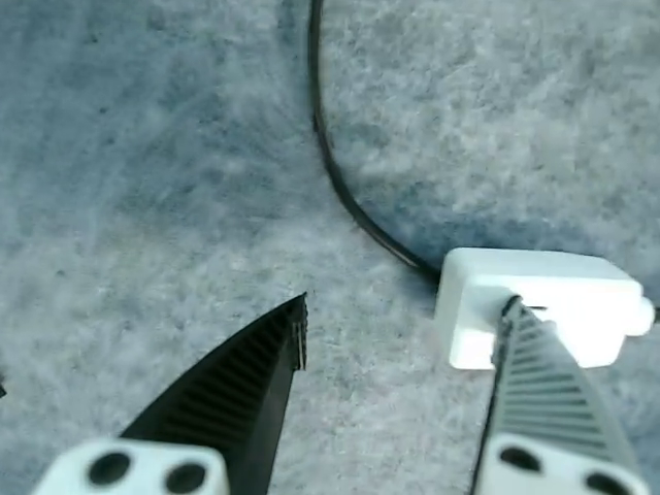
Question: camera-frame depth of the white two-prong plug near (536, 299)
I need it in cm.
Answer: 14.7 cm

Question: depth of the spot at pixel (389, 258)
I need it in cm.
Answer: 17.2 cm

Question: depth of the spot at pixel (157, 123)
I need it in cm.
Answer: 16.4 cm

